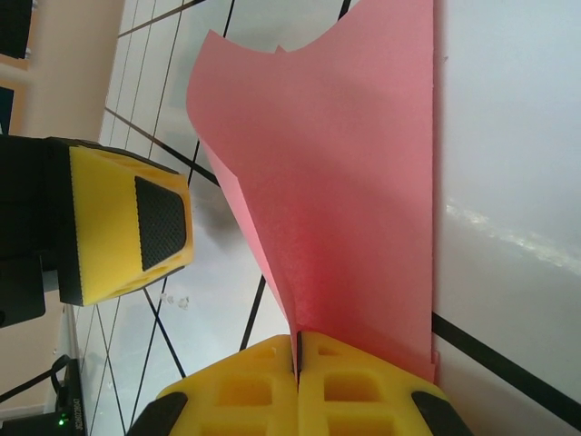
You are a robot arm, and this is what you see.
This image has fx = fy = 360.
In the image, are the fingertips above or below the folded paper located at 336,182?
below
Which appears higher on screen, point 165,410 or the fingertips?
the fingertips
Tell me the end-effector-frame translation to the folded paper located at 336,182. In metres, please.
0.011 m to the right, then 0.035 m up, then 0.033 m forward
